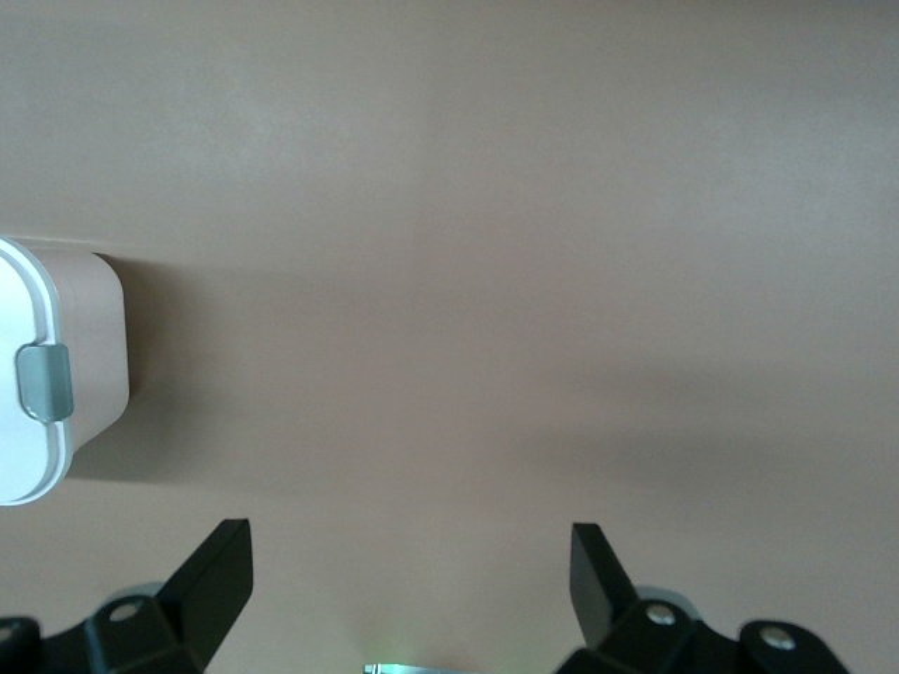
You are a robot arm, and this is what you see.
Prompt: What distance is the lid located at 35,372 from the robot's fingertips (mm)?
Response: 428 mm

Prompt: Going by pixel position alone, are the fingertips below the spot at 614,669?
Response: no

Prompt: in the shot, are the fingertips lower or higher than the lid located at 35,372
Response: lower

